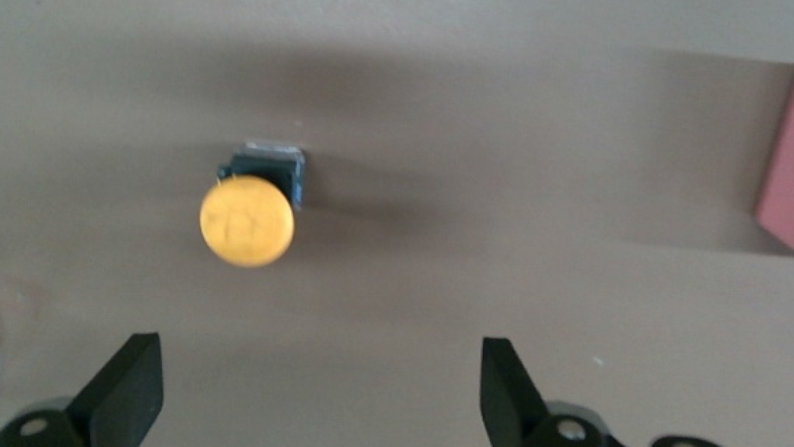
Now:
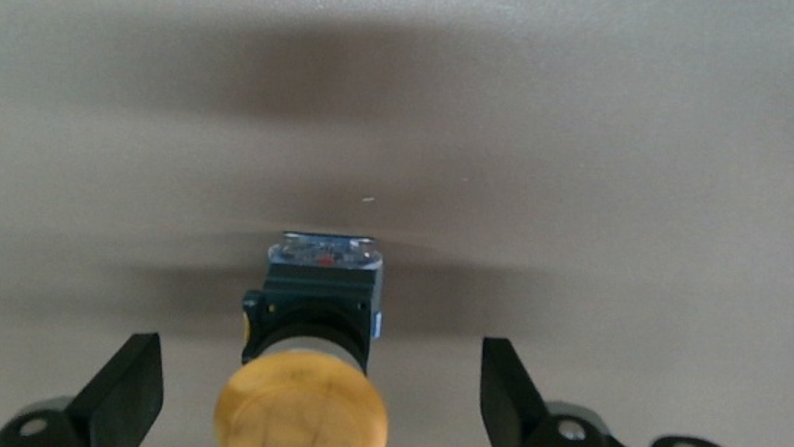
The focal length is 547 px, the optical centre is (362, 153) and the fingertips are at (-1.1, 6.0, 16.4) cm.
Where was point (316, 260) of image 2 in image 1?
[262, 155]
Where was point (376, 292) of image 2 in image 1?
[297, 172]
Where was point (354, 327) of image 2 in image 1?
[282, 184]
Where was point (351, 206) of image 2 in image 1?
[287, 127]
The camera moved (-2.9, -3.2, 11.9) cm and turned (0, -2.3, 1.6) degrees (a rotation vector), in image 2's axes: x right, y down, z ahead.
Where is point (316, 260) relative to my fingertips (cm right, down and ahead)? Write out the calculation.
In image 1: (262, 155)
Lens distortion: small
With the camera's turn undone = (262, 155) rotated by (0, 2.3, -1.6) degrees = (285, 157)
Shift in y = 157 - 260 = -103 px
Pixels from centre = 157 - 153 = 4 px
Depth = (focal length * move down - pixels from centre * move ahead) / shift = (547 * (-3.2) - 4 * 11.9) / (-103) = (-1750.4 - 47.6) / (-103) = -1798 / (-103) = 17.5 cm
Right of the camera = (x - centre x) * depth / focal length = (316 - 362) * 17.5 / 547 = -1.5 cm
Down from the camera = (y - centre y) * depth / focal length = (260 - 153) * 17.5 / 547 = 3.4 cm
Offset = (right, down, depth) - fingertips = (-1.5, 3.4, 17.5) - (-1.1, 6.0, 16.4) = (-0.4, -2.6, 1.1) cm
Between the fingers? no
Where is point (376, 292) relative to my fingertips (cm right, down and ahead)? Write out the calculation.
In image 1: (297, 172)
Lens distortion: small
With the camera's turn undone = (297, 172) rotated by (0, 2.3, -1.6) degrees = (320, 173)
Shift in y = 173 - 292 = -119 px
Pixels from centre = 173 - 153 = 20 px
Depth = (focal length * move down - pixels from centre * move ahead) / shift = (547 * (-3.2) - 20 * 11.9) / (-119) = (-1750.4 - 238) / (-119) = -1988.4 / (-119) = 16.7 cm
Right of the camera = (x - centre x) * depth / focal length = (376 - 362) * 16.7 / 547 = 0.4 cm
Down from the camera = (y - centre y) * depth / focal length = (292 - 153) * 16.7 / 547 = 4.2 cm
Offset = (right, down, depth) - fingertips = (0.4, 4.2, 16.7) - (-1.1, 6.0, 16.4) = (1.5, -1.8, 0.3) cm
Between the fingers? maybe
